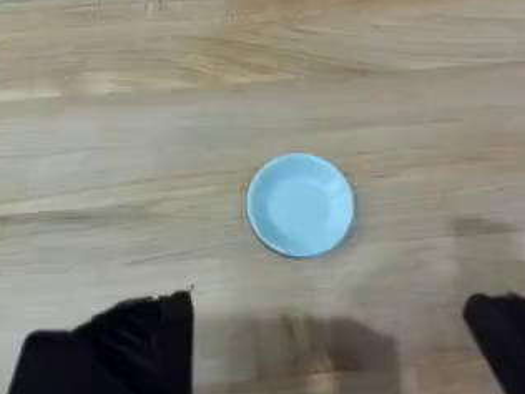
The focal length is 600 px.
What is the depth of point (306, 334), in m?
0.443
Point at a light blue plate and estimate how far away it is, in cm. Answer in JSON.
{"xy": [299, 200], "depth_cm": 45.9}
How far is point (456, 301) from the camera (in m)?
0.448
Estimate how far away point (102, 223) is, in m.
0.460
